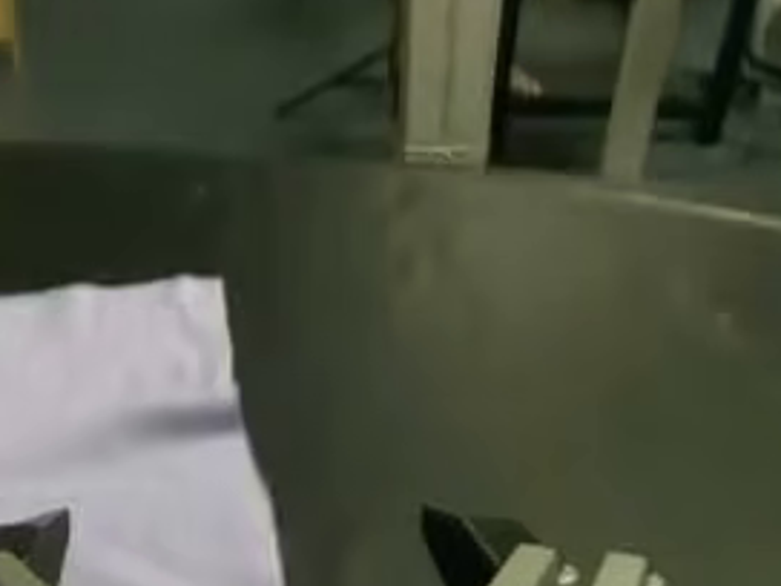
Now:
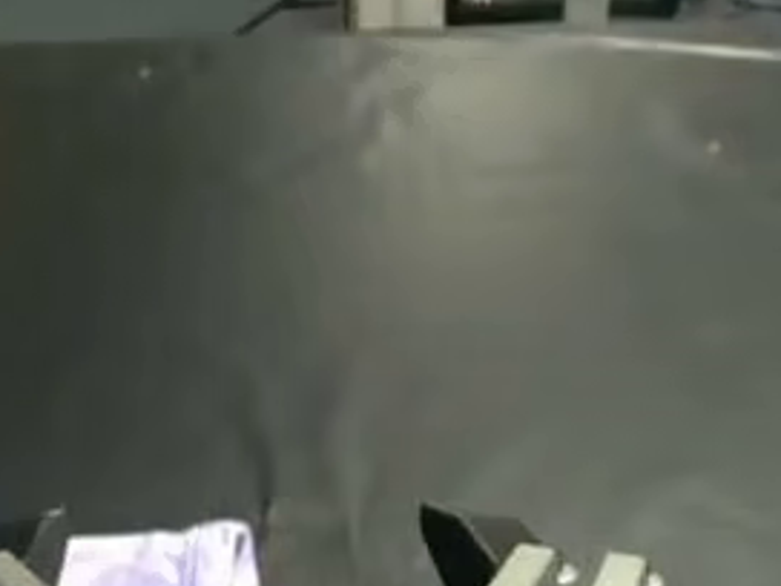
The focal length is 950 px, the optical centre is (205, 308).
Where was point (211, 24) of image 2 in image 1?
[264, 93]
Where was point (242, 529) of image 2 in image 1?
out of view
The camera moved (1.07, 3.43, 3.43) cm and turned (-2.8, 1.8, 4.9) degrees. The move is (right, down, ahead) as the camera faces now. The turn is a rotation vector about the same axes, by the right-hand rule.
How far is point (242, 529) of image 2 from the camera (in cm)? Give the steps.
Same point in image 1: out of view, so can't triangulate
Estimated depth ≈ 28.0 cm
